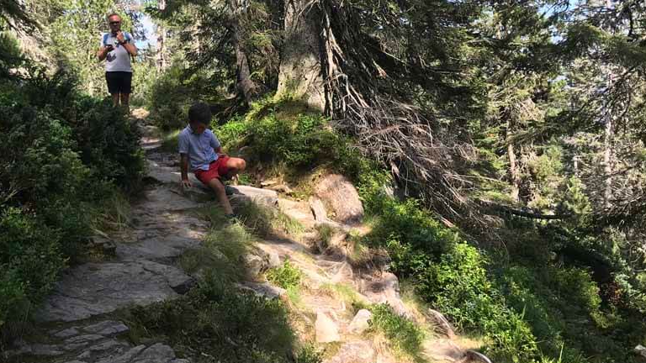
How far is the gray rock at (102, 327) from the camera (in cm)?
404.7
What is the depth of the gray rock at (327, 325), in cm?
563.7
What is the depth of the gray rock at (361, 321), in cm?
597.3
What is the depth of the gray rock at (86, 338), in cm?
386.3
